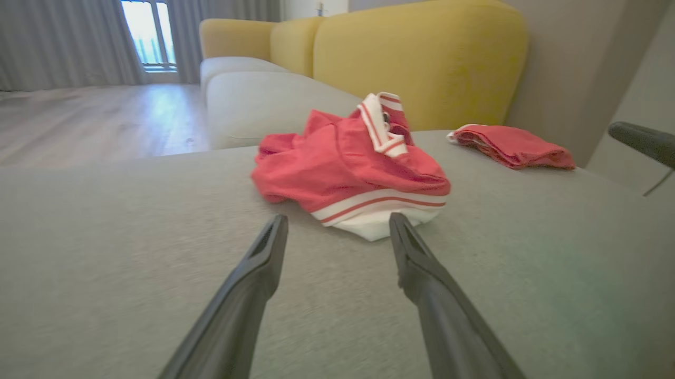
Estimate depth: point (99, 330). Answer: 15.0 centimeters
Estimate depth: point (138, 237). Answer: 21.5 centimeters
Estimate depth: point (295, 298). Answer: 18.1 centimeters
